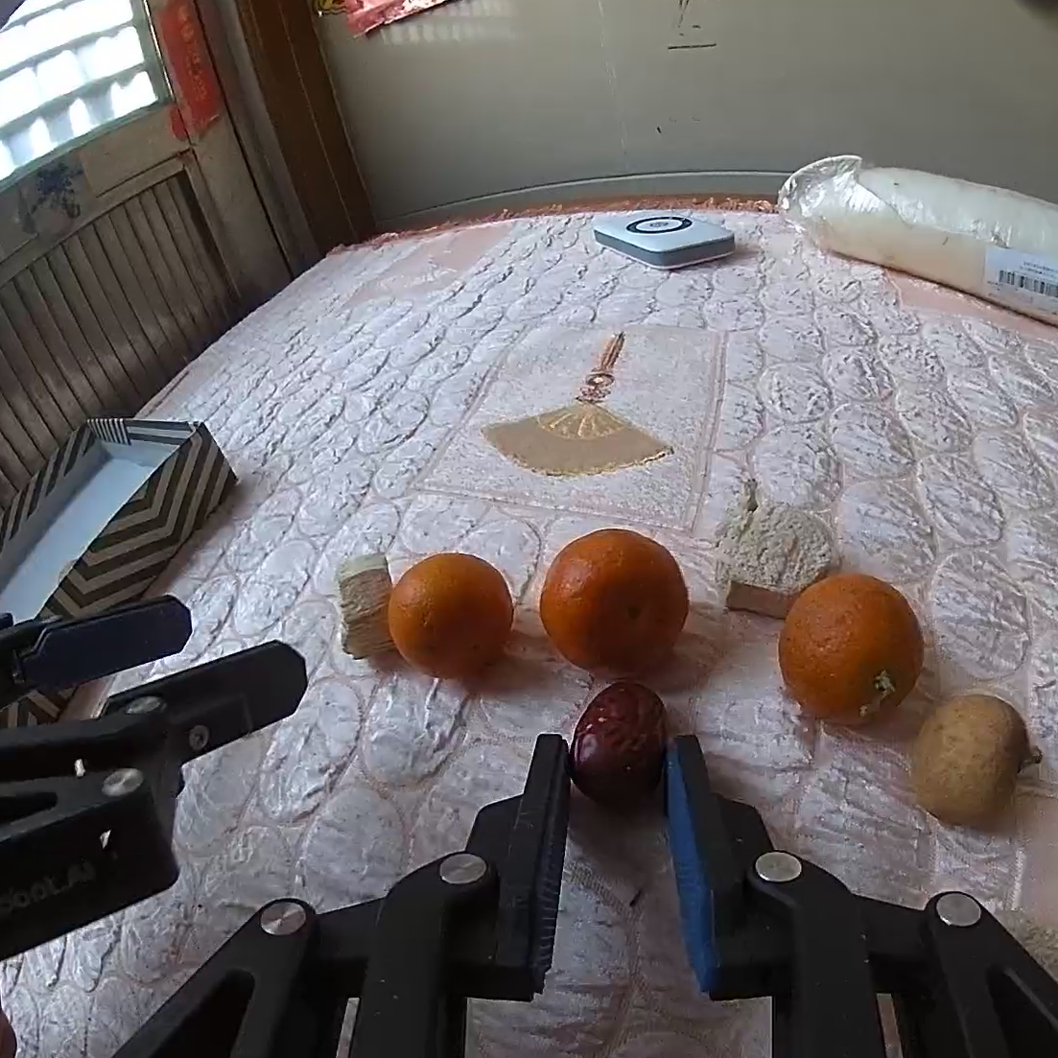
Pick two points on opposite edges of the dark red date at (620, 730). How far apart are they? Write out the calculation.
Physical size ~ 2.8 cm
Opposite edges: (608, 808), (629, 681)
Apparent size = sqrt((629 - 608)**2 + (808 - 681)**2) = 129 px
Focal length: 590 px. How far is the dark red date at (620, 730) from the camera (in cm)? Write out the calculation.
Depth = focal length * physical size / apparent size = 590 * 2.8 / 129 = 12.8 cm
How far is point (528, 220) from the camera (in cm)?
42.8
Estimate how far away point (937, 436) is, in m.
0.18
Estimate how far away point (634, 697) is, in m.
0.12
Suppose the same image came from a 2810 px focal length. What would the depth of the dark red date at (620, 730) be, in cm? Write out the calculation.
Depth = focal length * physical size / apparent size = 2810 * 2.8 / 129 = 61.0 cm
